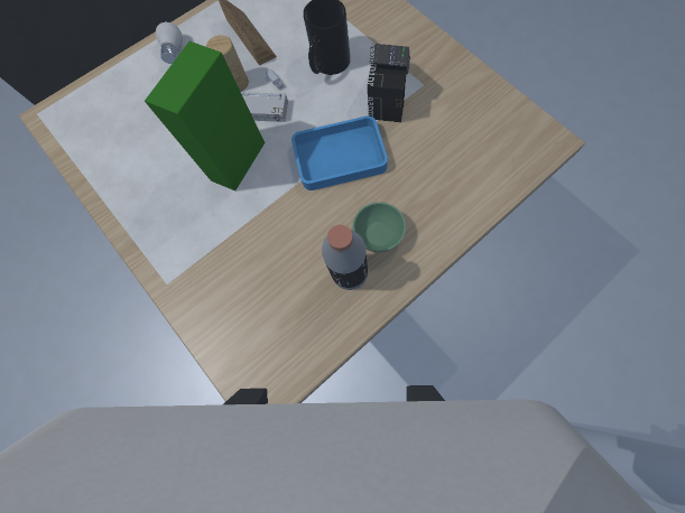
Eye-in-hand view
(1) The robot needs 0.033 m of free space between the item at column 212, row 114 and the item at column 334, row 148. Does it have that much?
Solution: yes
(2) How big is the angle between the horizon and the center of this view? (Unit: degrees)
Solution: around 71°
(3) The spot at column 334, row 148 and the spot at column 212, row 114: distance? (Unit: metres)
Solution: around 0.213 m
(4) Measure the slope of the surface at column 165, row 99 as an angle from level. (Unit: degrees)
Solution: around 0°
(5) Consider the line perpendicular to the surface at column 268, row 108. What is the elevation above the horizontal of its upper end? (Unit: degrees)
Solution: around 88°
